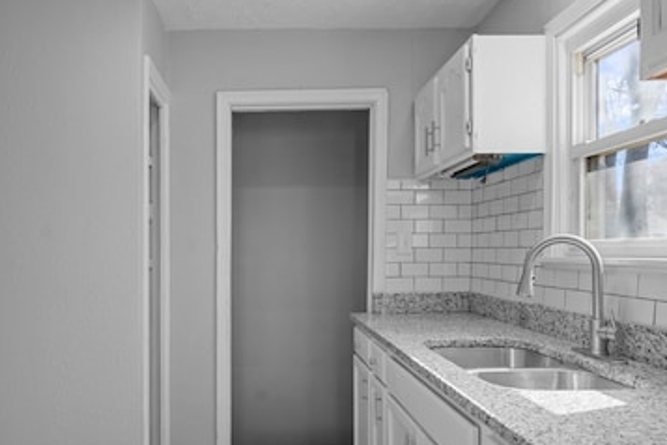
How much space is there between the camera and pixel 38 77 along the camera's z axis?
257cm

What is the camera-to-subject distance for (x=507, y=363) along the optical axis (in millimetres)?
2411

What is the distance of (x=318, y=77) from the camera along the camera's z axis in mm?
3400

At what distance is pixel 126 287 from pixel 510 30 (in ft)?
6.81

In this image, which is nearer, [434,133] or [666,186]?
[666,186]

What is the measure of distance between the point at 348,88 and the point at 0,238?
192 centimetres

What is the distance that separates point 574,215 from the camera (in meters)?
2.45

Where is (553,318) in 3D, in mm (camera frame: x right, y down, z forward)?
(838, 378, 2453)

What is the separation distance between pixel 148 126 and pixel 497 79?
5.14 feet

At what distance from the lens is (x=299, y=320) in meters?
3.96

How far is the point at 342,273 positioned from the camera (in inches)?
158

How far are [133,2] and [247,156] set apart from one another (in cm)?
143

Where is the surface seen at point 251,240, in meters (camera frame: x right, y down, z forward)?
(-0.54, 0.12, 3.94)

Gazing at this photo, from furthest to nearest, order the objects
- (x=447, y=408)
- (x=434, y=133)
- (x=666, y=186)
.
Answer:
(x=434, y=133) > (x=666, y=186) > (x=447, y=408)

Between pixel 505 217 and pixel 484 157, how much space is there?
508 mm

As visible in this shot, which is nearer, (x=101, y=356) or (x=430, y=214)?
(x=101, y=356)

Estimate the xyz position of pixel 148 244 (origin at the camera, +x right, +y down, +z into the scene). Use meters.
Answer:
(-0.89, 0.10, 2.86)

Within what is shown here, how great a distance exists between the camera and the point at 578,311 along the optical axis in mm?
2300

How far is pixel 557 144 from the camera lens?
249 cm

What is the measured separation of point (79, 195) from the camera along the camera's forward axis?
2559 millimetres

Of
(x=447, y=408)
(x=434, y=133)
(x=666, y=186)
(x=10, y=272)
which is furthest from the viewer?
(x=434, y=133)

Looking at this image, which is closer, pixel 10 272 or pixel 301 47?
pixel 10 272

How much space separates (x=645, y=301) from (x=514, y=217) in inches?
40.1
